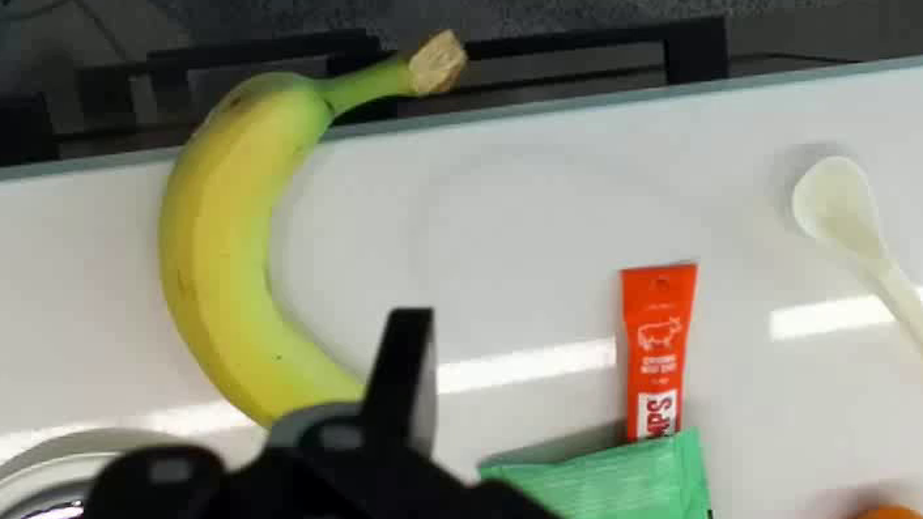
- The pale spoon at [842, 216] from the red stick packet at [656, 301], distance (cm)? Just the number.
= 9.3
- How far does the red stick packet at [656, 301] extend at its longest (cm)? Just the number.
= 7.7
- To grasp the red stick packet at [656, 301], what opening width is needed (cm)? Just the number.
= 3.0
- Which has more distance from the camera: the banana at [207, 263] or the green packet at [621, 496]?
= green packet
